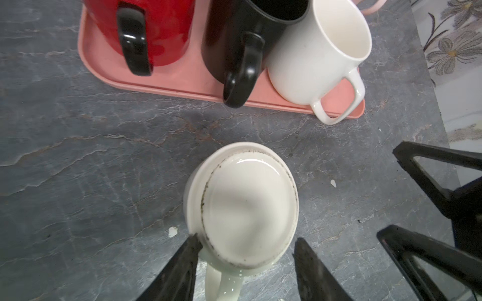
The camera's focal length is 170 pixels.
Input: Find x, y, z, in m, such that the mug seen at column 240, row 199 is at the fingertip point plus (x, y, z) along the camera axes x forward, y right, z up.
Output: (0.015, -0.003, 0.020)
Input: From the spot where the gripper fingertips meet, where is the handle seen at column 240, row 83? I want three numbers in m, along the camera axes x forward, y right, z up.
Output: (0.042, -0.004, 0.101)
